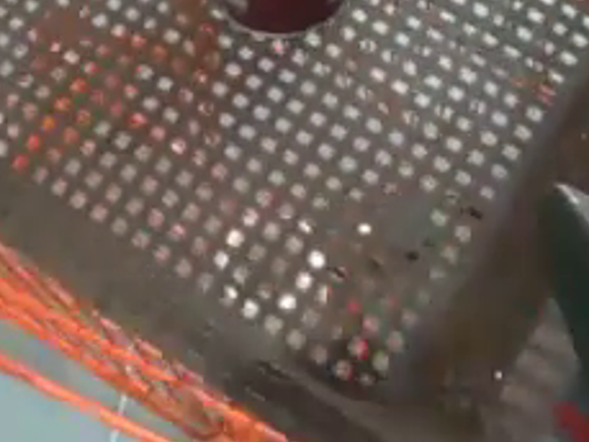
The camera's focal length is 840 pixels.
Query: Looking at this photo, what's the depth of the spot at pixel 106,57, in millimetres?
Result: Roughly 375 millimetres
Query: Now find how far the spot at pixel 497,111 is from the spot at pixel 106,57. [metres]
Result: Roughly 0.173 metres
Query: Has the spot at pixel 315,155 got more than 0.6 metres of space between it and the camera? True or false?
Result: False
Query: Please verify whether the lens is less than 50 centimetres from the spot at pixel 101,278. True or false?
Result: True
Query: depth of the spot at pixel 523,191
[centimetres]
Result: Roughly 37.2 centimetres
